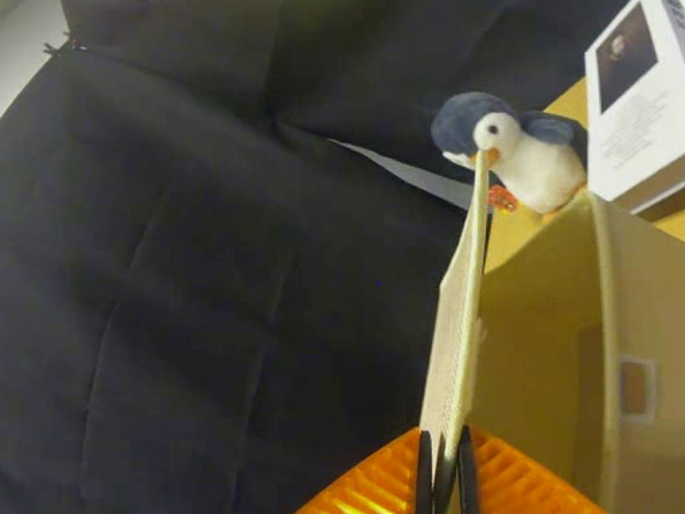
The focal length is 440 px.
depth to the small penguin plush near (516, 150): 464 millimetres
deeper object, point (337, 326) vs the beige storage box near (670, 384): point (337, 326)
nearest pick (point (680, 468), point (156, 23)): point (680, 468)
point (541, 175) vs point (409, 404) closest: point (541, 175)
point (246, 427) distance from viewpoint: 905 millimetres
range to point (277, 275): 1064 millimetres
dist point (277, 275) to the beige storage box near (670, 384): 946 millimetres
